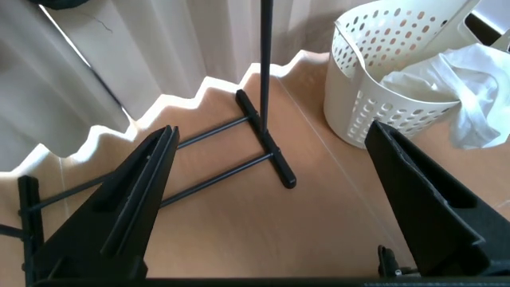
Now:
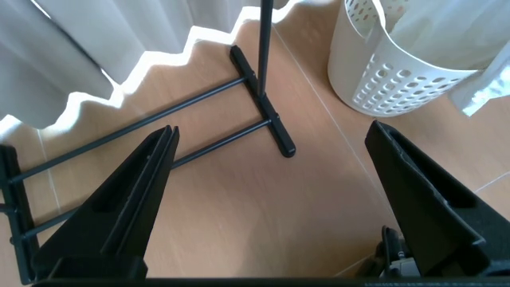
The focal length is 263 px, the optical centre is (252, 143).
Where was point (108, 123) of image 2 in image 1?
[122, 155]
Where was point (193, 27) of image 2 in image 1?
[206, 77]
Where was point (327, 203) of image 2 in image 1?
[328, 233]
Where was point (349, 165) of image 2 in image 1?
[348, 196]
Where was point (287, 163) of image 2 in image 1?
[289, 194]
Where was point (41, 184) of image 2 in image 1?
[56, 214]
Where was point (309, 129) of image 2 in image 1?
[309, 162]
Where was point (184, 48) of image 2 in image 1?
[196, 94]
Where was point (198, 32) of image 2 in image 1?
[210, 81]
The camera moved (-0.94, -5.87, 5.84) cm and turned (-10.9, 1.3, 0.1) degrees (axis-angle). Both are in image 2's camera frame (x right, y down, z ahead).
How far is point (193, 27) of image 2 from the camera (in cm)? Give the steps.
Same point in image 1: (206, 77)
Lens distortion: small
Without the rotation = (206, 77) rotated by (10.9, -1.3, -0.1) degrees = (196, 20)
Disparity in y = 20 - 27 = -7 px, too small to triangulate
Estimated depth ≈ 87.6 cm
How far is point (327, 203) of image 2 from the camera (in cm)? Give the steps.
Same point in image 1: (328, 233)
Lens distortion: small
Without the rotation = (328, 233) rotated by (10.9, -1.3, -0.1) degrees = (318, 179)
Disparity in y = 179 - 203 = -24 px
Pixels from centre = 179 - 143 = 36 px
Depth = (focal length · move down - pixels from centre · move ahead) / disparity = (263 · (-5.87) - 36 · 5.84) / (-24) = (-1543.81 - 210.24) / (-24) = -1754.05 / (-24) = 73.1 cm
